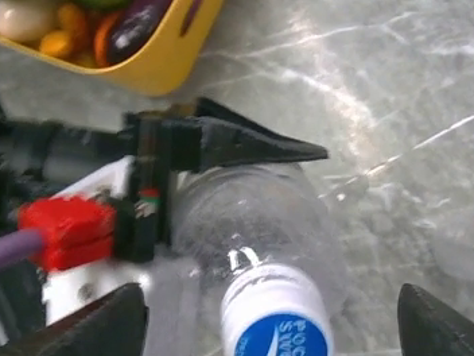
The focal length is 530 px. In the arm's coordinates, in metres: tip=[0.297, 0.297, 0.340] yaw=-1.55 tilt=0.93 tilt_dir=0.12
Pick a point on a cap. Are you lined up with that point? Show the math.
Cap: at (276, 335)
Where the gripper would land if it went straight down: (269, 297)
Offset right in the picture ~ 0.005 m
Offset up in the picture ~ -0.008 m
Picture right, in the arm's axes = (cos(yaw), sin(yaw)) = (cos(-1.55), sin(-1.55)) = (0.021, -1.000)
Picture up, in the arm's axes = (-sin(yaw), cos(yaw)) = (1.000, 0.021)
Move = offset right * picture right + offset up * picture up = 0.005 * (0.021, -1.000) + (-0.008) * (1.000, 0.021) = (-0.008, -0.005) m
Target = tip + move = (0.297, 0.297) + (-0.008, -0.005) = (0.289, 0.292) m
Length of the move = sqrt((-0.008)**2 + (-0.005)**2) = 0.009 m
Lined up (within 0.02 m)? 0.009 < 0.02, so yes
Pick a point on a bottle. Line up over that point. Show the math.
Bottle: at (256, 227)
Where the gripper would land if it went straight down: (269, 297)
Offset right in the picture ~ -0.011 m
Offset up in the picture ~ 0.022 m
Picture right, in the arm's axes = (cos(yaw), sin(yaw)) = (cos(-1.55), sin(-1.55)) = (0.021, -1.000)
Picture up, in the arm's axes = (-sin(yaw), cos(yaw)) = (1.000, 0.021)
Move = offset right * picture right + offset up * picture up = -0.011 * (0.021, -1.000) + 0.022 * (1.000, 0.021) = (0.022, 0.011) m
Target = tip + move = (0.297, 0.297) + (0.022, 0.011) = (0.319, 0.308) m
Length of the move = sqrt(0.022**2 + 0.011**2) = 0.025 m
Already lined up (within 0.02 m)? 0.025 >= 0.02, so no
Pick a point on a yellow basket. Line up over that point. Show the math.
Yellow basket: at (158, 69)
Where the gripper would land if it went straight down: (269, 297)
Offset right in the picture ~ -0.136 m
Offset up in the picture ~ 0.162 m
Picture right, in the arm's axes = (cos(yaw), sin(yaw)) = (cos(-1.55), sin(-1.55)) = (0.021, -1.000)
Picture up, in the arm's axes = (-sin(yaw), cos(yaw)) = (1.000, 0.021)
Move = offset right * picture right + offset up * picture up = -0.136 * (0.021, -1.000) + 0.162 * (1.000, 0.021) = (0.159, 0.139) m
Target = tip + move = (0.297, 0.297) + (0.159, 0.139) = (0.456, 0.436) m
Length of the move = sqrt(0.159**2 + 0.139**2) = 0.211 m
Already lined up (within 0.02 m)? 0.211 >= 0.02, so no
